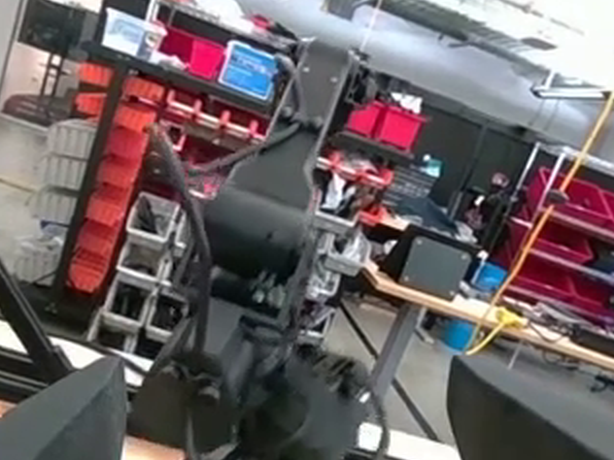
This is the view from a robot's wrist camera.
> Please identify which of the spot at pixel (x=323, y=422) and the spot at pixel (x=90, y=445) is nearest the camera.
The spot at pixel (x=90, y=445).
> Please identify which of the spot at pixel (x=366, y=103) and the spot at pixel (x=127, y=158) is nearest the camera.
The spot at pixel (x=366, y=103).
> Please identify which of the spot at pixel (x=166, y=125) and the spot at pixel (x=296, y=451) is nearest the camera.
The spot at pixel (x=296, y=451).
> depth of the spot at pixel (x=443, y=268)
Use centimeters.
238.0cm.
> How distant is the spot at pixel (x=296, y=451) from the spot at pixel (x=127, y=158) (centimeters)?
223.3cm.
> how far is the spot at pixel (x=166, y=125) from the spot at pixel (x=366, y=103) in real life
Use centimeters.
175.0cm.
